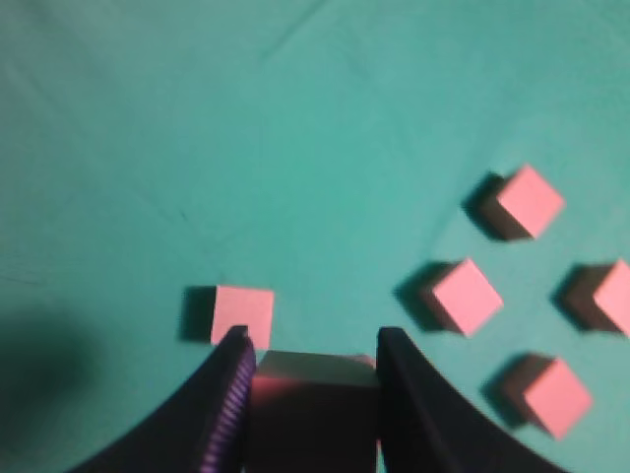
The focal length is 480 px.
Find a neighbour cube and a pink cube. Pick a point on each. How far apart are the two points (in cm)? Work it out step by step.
Neighbour cube: at (313, 413), depth ≈ 10.4 cm
Pink cube: at (463, 300), depth ≈ 27.3 cm
Difference across the image ≈ 8.3 cm
Depth difference = 27.3 - 10.4 = 16.9 cm
Total distance = √(difference across the image² + depth difference²) = √(8.3² + 16.9²) = 18.8 cm
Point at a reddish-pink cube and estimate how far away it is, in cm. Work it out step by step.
Pixel: (598, 298)
Edges: (597, 266), (597, 328)
Apparent size = 328 - 266 = 62 px
True size ≈ 3.8 cm
Distance from the camera = focal length × true size / apparent size = 480 × 3.8 / 62 = 29.4 cm
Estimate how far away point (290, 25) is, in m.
0.325
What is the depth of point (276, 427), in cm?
10.4
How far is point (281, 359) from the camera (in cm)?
12.3
